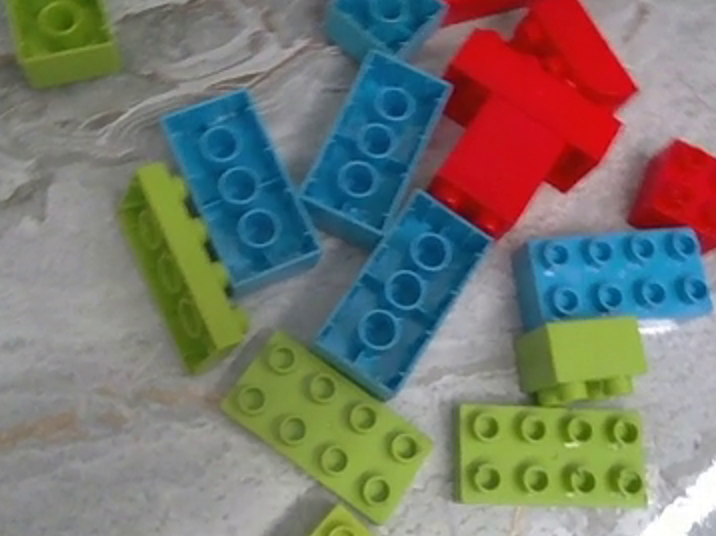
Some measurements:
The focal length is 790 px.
Prompt: Along the gripper's pointing axis, does a displacement of 0.3 m bring the fingertips beyond the plane level with the blue brick at x=245, y=197? Answer yes or no.
Response: Yes

Prompt: is the lime brick at x=311, y=413 on the right or left of the robot hand in this shot?
Response: Left

Prompt: Which side should the gripper move toward to increase its distance from the blue brick at x=245, y=197?
Response: Right

Prompt: On screen, is the blue brick at x=245, y=197 positioned down or up compared with the lime brick at x=311, y=413?
Response: Up

